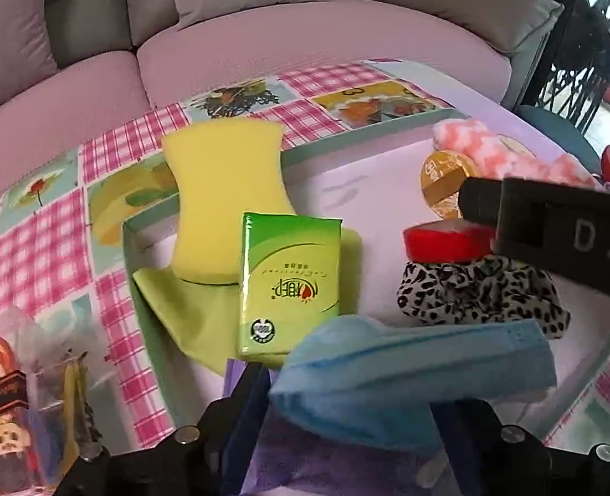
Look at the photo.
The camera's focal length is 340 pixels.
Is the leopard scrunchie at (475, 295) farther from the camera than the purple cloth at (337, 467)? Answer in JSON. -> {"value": true}
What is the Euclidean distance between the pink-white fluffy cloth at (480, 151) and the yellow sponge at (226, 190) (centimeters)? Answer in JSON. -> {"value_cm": 15.5}
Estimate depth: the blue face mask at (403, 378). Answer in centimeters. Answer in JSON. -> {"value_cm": 8.8}
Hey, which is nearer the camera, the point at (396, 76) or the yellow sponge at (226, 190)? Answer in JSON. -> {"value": "yellow sponge at (226, 190)"}
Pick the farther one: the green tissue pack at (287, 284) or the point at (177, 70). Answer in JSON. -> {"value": "point at (177, 70)"}
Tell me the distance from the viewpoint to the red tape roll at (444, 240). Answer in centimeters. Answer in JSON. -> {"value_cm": 16.4}
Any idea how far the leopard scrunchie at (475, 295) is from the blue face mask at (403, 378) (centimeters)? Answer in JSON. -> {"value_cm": 8.6}
